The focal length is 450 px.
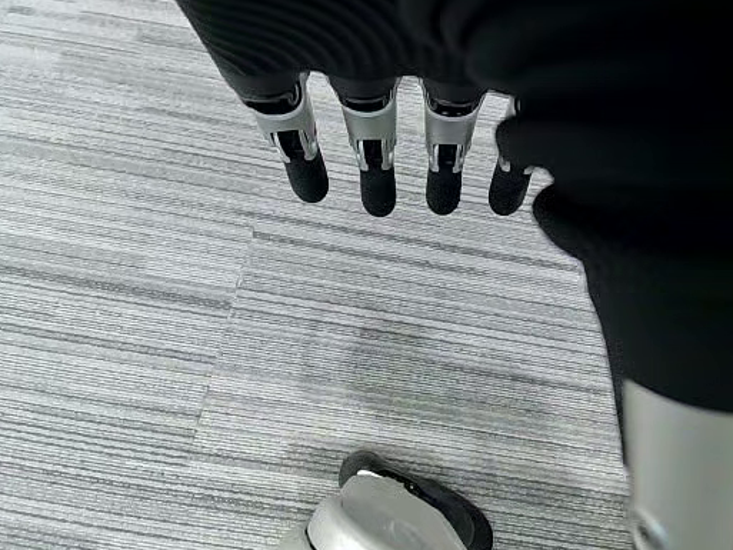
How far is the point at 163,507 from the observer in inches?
18.87

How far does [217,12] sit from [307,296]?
0.47 m

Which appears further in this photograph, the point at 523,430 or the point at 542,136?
the point at 523,430

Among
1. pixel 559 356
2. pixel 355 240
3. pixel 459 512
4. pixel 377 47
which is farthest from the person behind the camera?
pixel 355 240

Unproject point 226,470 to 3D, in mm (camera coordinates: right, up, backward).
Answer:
(-149, -211, -488)

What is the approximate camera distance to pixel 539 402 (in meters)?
0.49

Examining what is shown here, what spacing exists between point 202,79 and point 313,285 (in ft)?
1.11

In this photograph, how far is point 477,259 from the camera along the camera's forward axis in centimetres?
55.3

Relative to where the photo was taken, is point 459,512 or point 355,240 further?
point 355,240

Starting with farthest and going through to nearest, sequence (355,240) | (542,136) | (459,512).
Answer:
(355,240) → (459,512) → (542,136)

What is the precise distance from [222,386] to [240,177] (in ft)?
0.87

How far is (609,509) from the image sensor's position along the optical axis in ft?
1.50

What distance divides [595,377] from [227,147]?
0.54 metres

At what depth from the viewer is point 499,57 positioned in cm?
6.0

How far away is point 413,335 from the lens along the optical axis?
525 mm

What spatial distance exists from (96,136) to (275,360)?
1.259ft

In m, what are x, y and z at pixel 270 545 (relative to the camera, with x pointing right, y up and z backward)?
(-0.099, -0.281, -0.464)

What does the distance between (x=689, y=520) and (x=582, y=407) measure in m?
0.47

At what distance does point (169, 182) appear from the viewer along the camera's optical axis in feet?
1.97

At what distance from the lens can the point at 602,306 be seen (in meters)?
0.07

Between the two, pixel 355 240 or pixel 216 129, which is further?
pixel 216 129

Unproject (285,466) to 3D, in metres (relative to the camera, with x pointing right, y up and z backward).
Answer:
(-0.087, -0.208, -0.486)

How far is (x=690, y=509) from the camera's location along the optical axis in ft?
0.23
